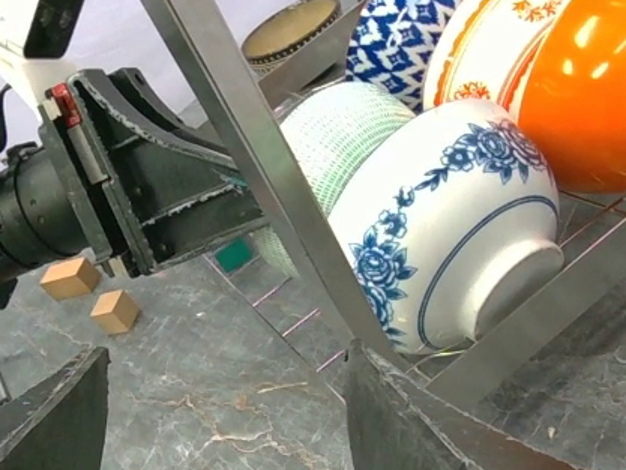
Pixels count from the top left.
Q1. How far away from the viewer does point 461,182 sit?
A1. 246 mm.

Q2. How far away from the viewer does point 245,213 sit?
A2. 296 mm.

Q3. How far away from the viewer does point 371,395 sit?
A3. 121 mm.

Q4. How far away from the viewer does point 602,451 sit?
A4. 287 mm.

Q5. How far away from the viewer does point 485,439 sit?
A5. 93 mm.

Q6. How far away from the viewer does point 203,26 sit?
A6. 143 mm.

